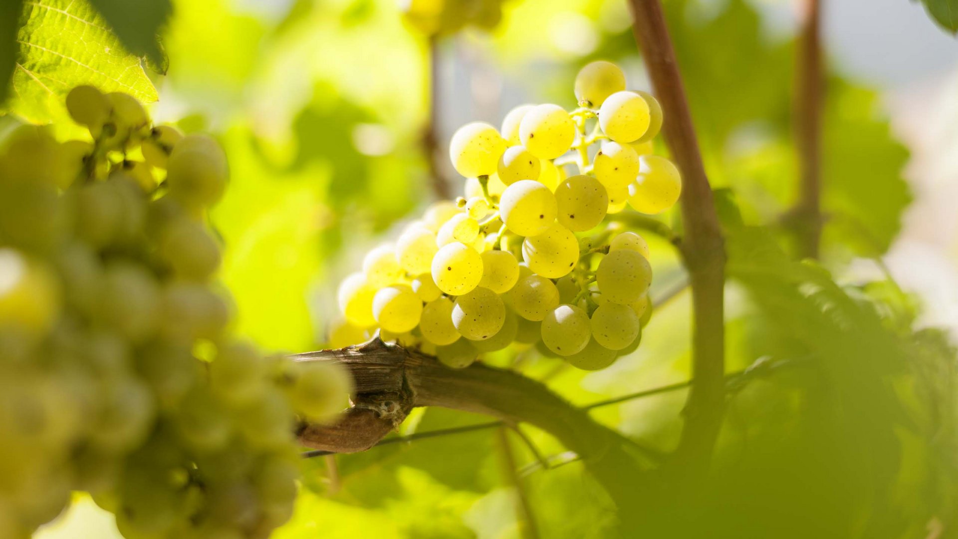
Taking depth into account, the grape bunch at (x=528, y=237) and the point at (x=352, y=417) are 3 in apart.
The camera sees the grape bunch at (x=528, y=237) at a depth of 11 in.
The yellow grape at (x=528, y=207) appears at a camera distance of 10 in.
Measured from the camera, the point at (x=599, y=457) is 12 in away.
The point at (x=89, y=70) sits 10 in from the camera.
